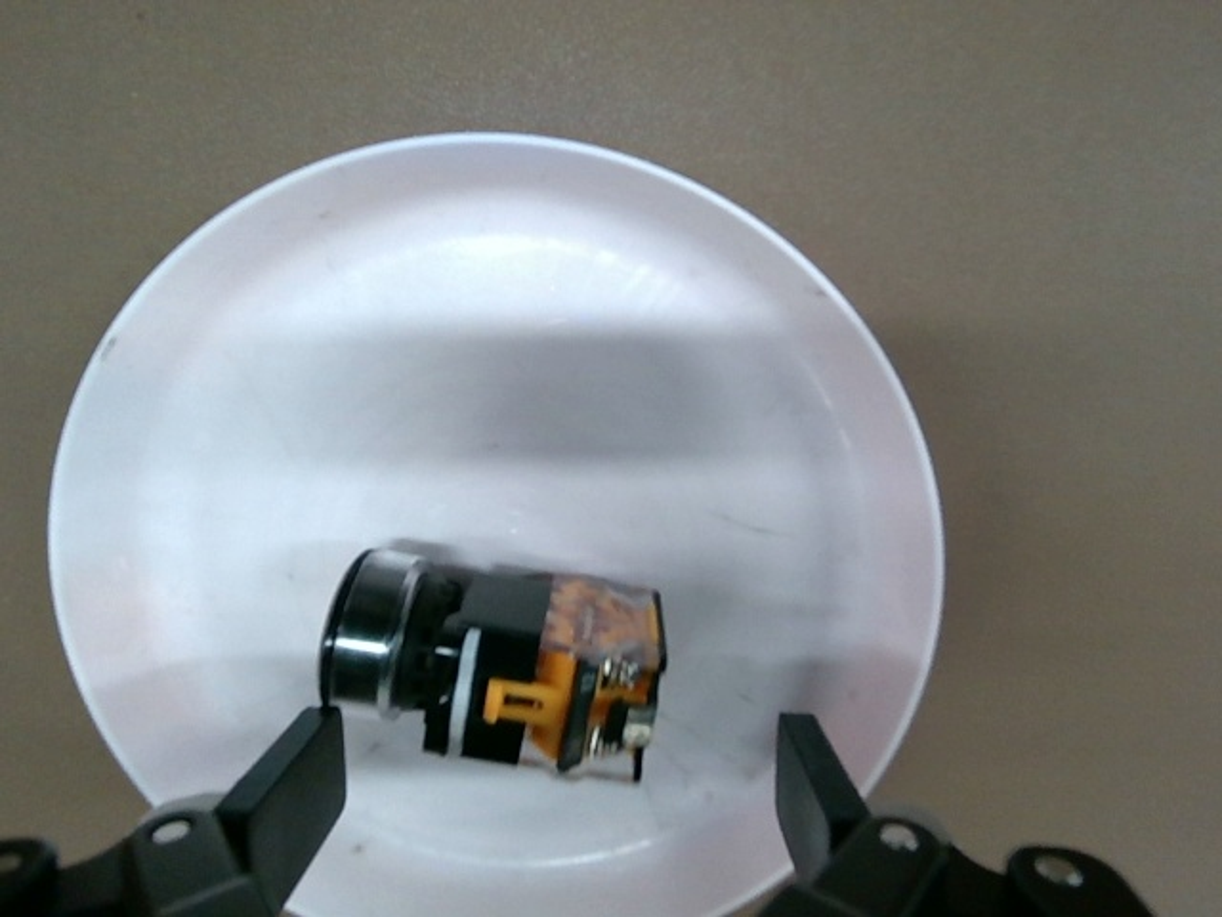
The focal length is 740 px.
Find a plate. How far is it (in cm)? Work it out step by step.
Pixel: (497, 384)
Edges: (48, 525), (942, 525)
Apparent span = 942 - 48 = 894 px
True span ~ 18.1 cm
Depth = focal length * true span / apparent span = 740 * 18.1 / 894 = 15.0 cm
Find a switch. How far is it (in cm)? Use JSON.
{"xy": [516, 661], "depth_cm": 14.0}
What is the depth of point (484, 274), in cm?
15.6
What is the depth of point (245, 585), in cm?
17.2
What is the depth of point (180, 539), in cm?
16.6
